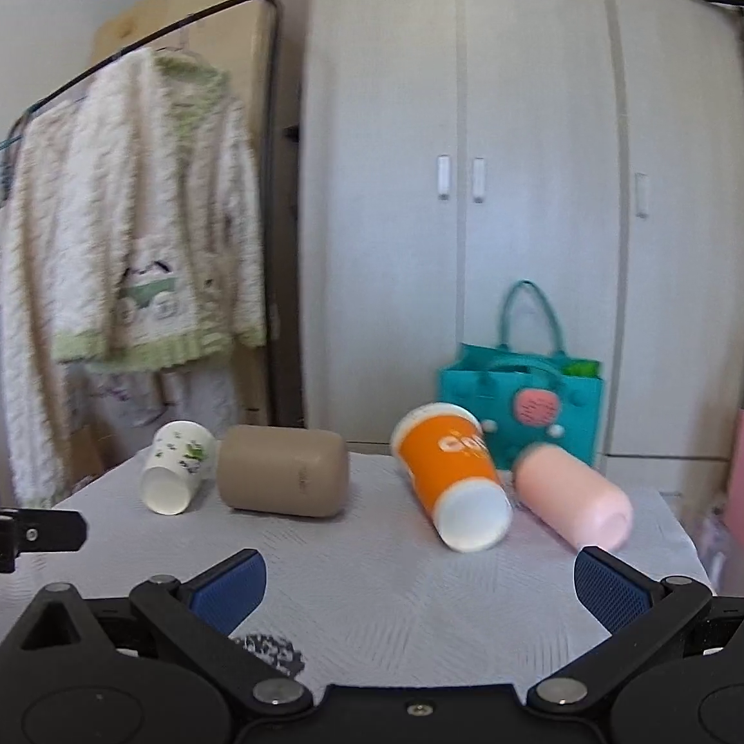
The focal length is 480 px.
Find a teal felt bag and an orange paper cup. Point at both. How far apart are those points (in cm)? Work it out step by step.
Teal felt bag: pixel (525, 400), depth ≈ 80.5 cm
Orange paper cup: pixel (438, 440), depth ≈ 40.8 cm
Difference across the image ≈ 18.2 cm
Depth difference = 80.5 - 40.8 = 39.7 cm
Straight-line distance = √(difference across the image² + depth difference²) = √(18.2² + 39.7²) = 43.7 cm
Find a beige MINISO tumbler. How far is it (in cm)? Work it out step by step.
Location: (270, 470)
Opposite edges: (217, 466), (348, 476)
Size in pixels = √((348 - 217)² + (476 - 466)²) = 131 px
Physical size ≈ 11.2 cm
Depth = focal length × physical size / size in pixels = 480 × 11.2 / 131 = 41.0 cm
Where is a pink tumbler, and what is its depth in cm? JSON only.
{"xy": [589, 511], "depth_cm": 34.6}
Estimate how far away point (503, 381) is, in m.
0.82
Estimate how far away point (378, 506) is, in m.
0.44
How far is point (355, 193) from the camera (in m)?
0.92
